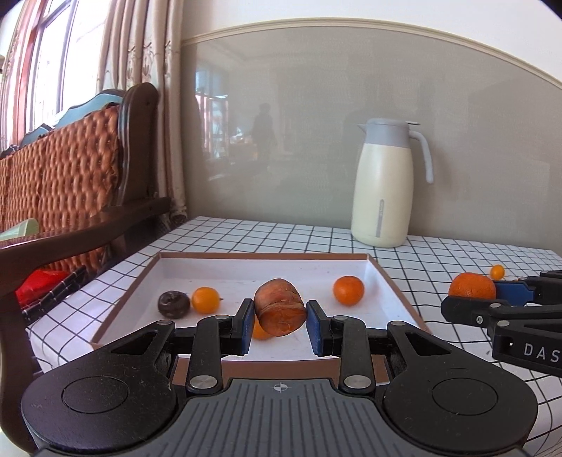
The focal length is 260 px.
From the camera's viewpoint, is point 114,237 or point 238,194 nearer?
point 114,237

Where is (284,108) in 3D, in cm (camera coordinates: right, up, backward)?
(1.0, 34.5, -61.2)

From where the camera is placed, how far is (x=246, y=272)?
1.294 ft

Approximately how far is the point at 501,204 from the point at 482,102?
11.33 inches

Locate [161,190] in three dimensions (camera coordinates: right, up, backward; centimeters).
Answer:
(-34.8, 15.3, -70.0)

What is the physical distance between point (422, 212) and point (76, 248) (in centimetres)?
78.7

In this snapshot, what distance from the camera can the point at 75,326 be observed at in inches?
10.27

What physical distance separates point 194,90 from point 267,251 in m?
0.52

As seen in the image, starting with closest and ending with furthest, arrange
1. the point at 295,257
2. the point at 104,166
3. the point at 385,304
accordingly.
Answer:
the point at 385,304
the point at 295,257
the point at 104,166

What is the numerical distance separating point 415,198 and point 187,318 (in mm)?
587

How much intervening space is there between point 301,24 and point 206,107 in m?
0.36

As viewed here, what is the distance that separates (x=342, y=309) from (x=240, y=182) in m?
0.49

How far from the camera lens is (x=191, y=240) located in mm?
557

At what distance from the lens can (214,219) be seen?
0.71 m

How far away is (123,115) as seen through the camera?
20.78 inches

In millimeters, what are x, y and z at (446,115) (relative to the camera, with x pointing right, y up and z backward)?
(418, 322, -513)

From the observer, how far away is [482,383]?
0.05 metres

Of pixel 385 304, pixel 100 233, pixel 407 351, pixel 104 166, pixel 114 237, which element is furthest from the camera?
pixel 104 166

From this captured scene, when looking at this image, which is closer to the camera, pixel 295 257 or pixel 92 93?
pixel 295 257

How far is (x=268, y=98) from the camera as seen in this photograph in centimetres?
61.2

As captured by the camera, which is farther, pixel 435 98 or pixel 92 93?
pixel 92 93

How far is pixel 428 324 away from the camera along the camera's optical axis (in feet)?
0.97

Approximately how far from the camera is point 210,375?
0.06 m
